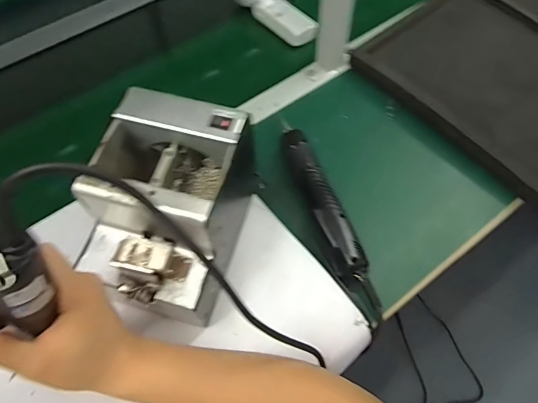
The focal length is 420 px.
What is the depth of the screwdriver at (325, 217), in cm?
48.1
